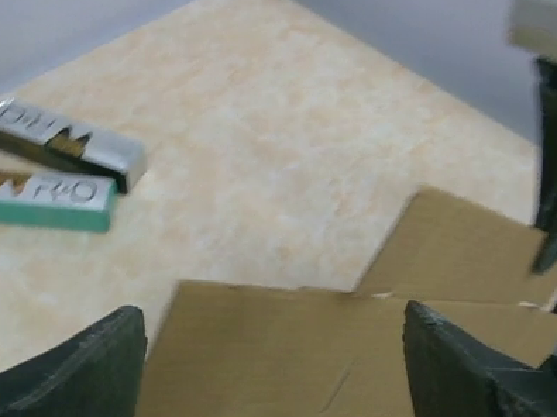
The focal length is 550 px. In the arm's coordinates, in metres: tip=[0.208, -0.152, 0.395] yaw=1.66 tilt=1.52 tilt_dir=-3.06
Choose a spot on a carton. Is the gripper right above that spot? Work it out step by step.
Carton: at (281, 381)
Spot straight below the gripper: (249, 406)
Gap right in the picture ≈ 0.012 m
Gap up in the picture ≈ 0.011 m
Picture right, in the arm's axes = (cos(yaw), sin(yaw)) = (cos(1.66), sin(1.66)) = (-0.089, 0.996)
Picture up, in the arm's axes = (-sin(yaw), cos(yaw)) = (-0.996, -0.089)
Move = gap right * picture right + gap up * picture up = 0.012 * (-0.089, 0.996) + 0.011 * (-0.996, -0.089) = (-0.012, 0.011) m
Target = tip + move = (0.208, -0.152) + (-0.012, 0.011) = (0.196, -0.141) m
Distance to move = sqrt((-0.012)^2 + 0.011^2) = 0.016 m
Lined up (within 0.02 m)? 0.016 < 0.02, so yes
